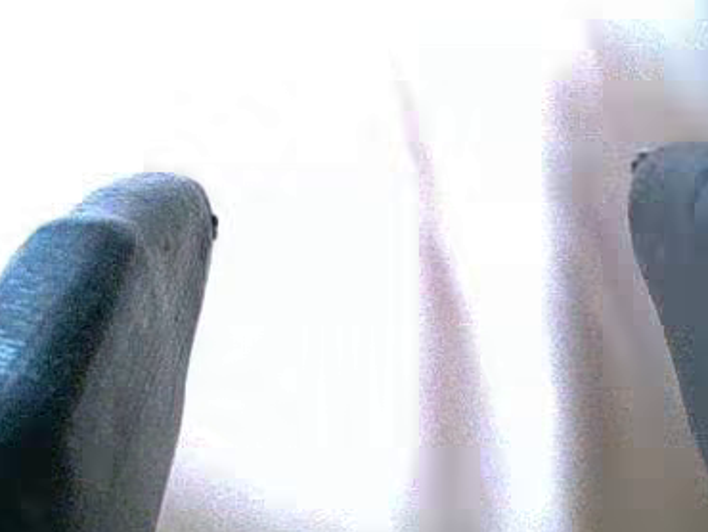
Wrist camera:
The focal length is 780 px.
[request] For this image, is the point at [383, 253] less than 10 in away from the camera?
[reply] Yes
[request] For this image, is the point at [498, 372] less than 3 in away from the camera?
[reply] No
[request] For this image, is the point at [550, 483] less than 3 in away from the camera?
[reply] No
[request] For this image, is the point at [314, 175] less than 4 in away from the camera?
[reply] No
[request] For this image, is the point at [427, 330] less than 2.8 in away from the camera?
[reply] No
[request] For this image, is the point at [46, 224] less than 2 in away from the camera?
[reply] No
